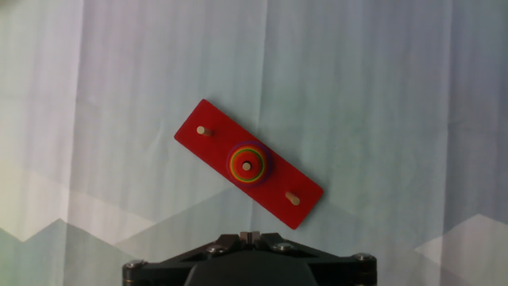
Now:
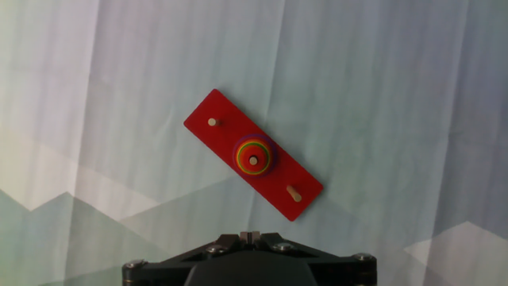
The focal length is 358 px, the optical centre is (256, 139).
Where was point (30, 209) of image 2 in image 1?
[23, 240]
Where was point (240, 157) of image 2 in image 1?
[234, 165]
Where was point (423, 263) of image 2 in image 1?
[436, 262]
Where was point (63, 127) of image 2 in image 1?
[52, 152]
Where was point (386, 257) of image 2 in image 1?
[396, 258]
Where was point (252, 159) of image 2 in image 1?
[245, 165]
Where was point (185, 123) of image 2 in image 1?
[175, 137]
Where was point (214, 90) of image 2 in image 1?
[203, 100]
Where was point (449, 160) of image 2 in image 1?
[451, 151]
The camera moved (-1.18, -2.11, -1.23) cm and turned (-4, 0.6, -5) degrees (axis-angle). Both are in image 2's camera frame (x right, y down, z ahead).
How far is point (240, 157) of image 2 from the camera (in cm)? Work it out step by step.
Match in image 1: (234, 165)
Lens distortion: small
With the camera's turn undone = (234, 165) rotated by (4, -0.6, 5) degrees = (229, 138)
Disparity in y = 138 - 157 = -19 px
Pixels from centre = 138 - 139 = -1 px
Depth = (focal length * move down - pixels from centre * move ahead) / disparity = (358 * (-2.11) - (-1) * (-1.23)) / (-19) = (-755.38 - 1.23) / (-19) = -756.61 / (-19) = 39.8 cm
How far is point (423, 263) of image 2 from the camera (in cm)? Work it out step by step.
Match in image 1: (436, 262)
Lens distortion: small
With the camera's turn undone = (436, 262) rotated by (4, -0.6, 5) degrees = (417, 249)
Disparity in y = 249 - 263 = -14 px
Pixels from centre = 249 - 139 = 110 px
Depth = (focal length * move down - pixels from centre * move ahead) / disparity = (358 * (-2.11) - 110 * (-1.23)) / (-14) = (-755.38 - (-135.3)) / (-14) = -620.08 / (-14) = 44.3 cm
